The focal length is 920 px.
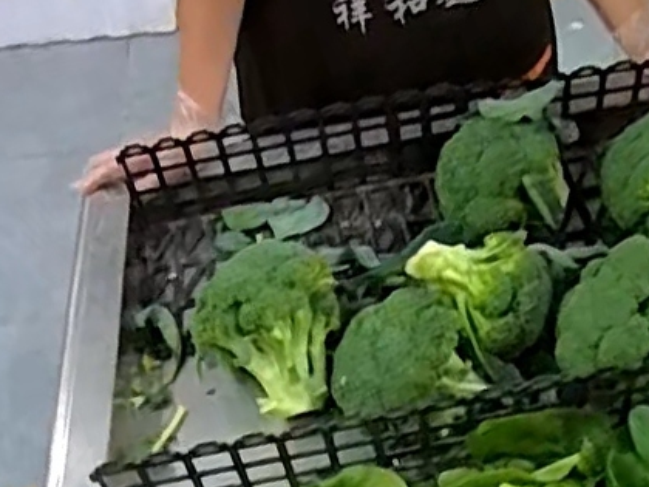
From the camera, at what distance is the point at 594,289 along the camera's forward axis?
0.777 metres

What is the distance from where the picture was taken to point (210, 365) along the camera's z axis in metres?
0.886

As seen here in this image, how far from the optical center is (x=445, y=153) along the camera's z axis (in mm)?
944

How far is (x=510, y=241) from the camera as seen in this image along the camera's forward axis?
832 millimetres

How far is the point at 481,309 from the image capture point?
0.781 m

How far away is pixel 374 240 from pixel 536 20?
36.6 cm

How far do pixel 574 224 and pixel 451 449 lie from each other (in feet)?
1.144

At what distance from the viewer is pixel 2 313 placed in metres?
1.797

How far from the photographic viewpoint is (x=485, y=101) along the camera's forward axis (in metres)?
0.962

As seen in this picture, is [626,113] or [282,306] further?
[626,113]

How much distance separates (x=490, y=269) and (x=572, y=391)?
0.149 m

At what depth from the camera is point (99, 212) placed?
1007 mm

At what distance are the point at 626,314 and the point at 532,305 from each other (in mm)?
77

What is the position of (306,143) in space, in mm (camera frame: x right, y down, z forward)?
(-20, -108, 1004)

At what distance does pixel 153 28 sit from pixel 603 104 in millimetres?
1815

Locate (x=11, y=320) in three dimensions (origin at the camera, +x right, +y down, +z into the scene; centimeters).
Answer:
(-62.1, 15.3, 179.2)

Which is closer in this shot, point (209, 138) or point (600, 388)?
point (600, 388)

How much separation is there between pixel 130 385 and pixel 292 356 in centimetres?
17.7

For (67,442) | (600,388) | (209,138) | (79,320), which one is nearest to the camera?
(600,388)

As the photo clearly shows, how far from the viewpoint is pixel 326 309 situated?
834 mm

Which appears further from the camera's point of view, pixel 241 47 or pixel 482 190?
pixel 241 47

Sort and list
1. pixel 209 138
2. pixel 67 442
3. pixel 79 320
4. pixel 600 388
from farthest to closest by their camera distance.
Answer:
pixel 209 138
pixel 79 320
pixel 67 442
pixel 600 388

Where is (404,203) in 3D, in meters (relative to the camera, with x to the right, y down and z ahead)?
(0.088, -0.044, 1.033)
